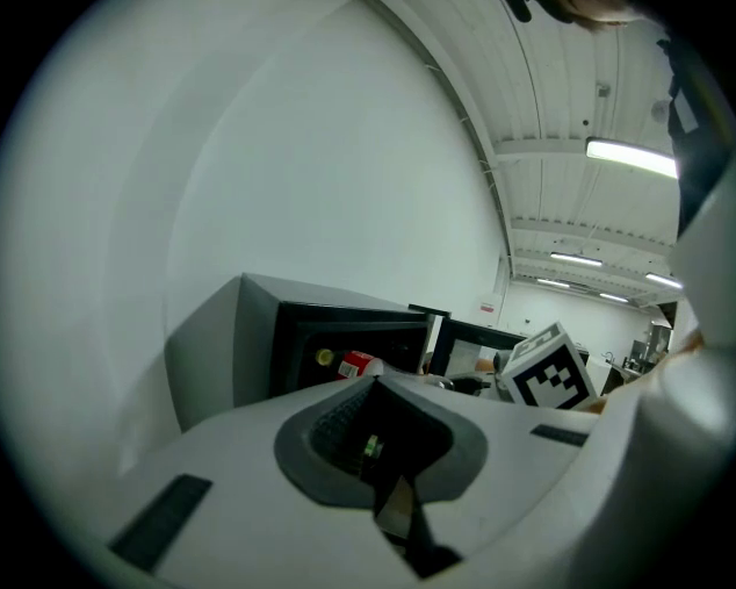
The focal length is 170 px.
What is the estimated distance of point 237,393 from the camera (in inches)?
14.44

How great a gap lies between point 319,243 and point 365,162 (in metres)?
0.376

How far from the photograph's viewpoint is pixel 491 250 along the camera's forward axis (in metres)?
2.362

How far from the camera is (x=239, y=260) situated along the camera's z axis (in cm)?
39.3

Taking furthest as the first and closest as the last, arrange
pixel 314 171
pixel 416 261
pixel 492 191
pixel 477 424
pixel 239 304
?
1. pixel 492 191
2. pixel 416 261
3. pixel 314 171
4. pixel 239 304
5. pixel 477 424

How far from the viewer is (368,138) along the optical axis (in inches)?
21.95

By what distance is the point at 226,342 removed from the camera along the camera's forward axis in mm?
403

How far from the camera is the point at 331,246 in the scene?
1.885 feet

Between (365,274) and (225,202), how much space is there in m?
0.526

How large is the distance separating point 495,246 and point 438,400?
132.05 inches

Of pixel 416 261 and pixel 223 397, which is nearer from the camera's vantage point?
pixel 223 397

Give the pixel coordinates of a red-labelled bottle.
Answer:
[359,366]

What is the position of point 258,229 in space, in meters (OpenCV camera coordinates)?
(-0.292, -0.172, 0.407)

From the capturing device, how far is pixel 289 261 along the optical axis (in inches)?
19.25

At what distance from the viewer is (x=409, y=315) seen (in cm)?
33.4

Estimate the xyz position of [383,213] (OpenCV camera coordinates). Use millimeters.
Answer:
(66, -346, 701)

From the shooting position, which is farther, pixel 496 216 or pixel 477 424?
pixel 496 216

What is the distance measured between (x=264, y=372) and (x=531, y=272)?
6.194 m

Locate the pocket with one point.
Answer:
(374, 443)
